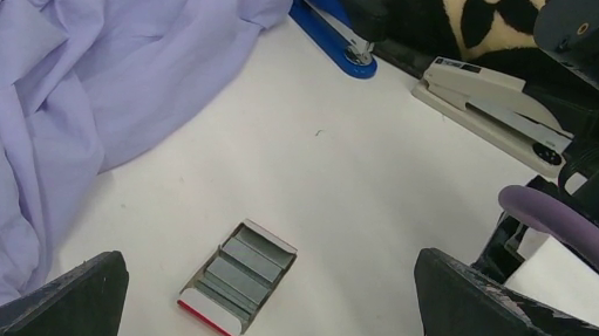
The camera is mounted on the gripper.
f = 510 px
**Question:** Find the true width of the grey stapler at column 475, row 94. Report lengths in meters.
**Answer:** Best guess: 0.057 m.

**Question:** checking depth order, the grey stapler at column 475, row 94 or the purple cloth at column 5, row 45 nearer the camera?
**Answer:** The purple cloth is closer to the camera.

